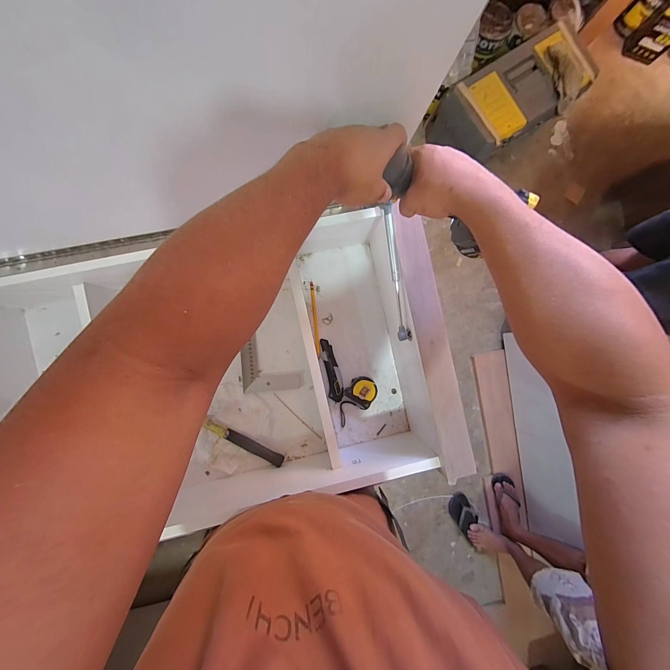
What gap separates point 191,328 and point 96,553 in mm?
105

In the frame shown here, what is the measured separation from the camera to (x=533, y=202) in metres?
0.366

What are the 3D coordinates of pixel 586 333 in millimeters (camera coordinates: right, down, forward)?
(200, -1, 233)

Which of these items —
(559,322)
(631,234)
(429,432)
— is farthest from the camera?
(631,234)

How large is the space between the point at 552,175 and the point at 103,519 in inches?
77.23

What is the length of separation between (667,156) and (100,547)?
2229mm

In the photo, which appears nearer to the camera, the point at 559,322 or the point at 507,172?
the point at 559,322

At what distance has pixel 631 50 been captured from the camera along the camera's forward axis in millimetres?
1453

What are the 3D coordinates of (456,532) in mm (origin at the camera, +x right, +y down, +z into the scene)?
(556, 905, 1342)

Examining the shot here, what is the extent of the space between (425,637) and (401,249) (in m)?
0.519

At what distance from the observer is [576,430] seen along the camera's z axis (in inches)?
9.86

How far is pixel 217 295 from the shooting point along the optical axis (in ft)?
0.577

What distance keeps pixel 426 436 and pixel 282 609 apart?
0.535 m

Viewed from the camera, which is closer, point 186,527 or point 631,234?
point 186,527

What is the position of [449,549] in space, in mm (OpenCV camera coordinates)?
(525, 985, 1343)

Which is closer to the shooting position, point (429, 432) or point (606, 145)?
point (429, 432)

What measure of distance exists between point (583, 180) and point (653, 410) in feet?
5.887

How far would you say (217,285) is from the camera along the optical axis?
17.5cm

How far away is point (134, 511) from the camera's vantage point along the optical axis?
0.426 feet

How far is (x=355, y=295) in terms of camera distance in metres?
0.732

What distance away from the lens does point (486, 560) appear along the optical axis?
133.6cm

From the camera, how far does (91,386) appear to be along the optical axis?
0.444ft

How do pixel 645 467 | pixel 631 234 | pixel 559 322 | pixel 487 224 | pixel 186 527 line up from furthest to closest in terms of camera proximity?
1. pixel 631 234
2. pixel 186 527
3. pixel 487 224
4. pixel 559 322
5. pixel 645 467
